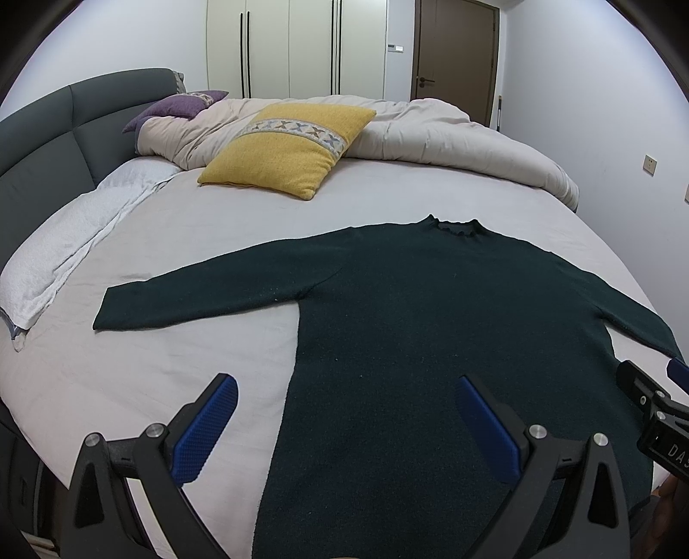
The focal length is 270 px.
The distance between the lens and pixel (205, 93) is 0.87 m.
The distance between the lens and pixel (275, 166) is 0.57 m.
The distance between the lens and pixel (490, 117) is 1.96 m.
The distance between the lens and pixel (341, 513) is 0.14 m.
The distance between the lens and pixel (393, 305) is 0.31 m.
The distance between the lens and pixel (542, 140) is 1.36 m.
